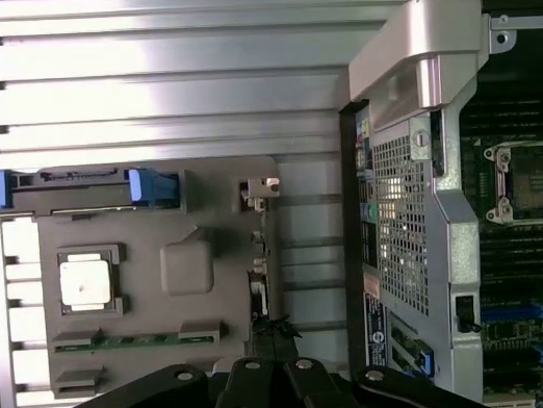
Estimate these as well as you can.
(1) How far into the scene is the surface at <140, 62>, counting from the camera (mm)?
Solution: 370 mm
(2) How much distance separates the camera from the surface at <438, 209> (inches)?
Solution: 9.0 in
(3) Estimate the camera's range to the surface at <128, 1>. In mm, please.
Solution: 369 mm
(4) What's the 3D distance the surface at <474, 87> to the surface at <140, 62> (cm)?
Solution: 27.8 cm
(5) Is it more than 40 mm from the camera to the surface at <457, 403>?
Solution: Yes
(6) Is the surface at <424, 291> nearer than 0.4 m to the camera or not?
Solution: Yes
